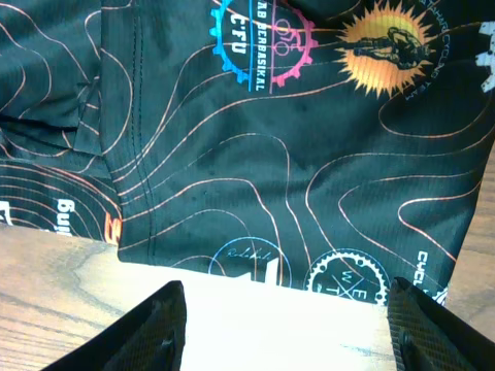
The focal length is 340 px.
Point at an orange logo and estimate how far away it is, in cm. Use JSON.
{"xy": [112, 225], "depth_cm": 18.7}
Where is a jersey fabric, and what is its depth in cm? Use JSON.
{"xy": [250, 138], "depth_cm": 14.8}
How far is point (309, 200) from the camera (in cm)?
15.4
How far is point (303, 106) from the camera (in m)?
0.139
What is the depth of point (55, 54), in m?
0.155
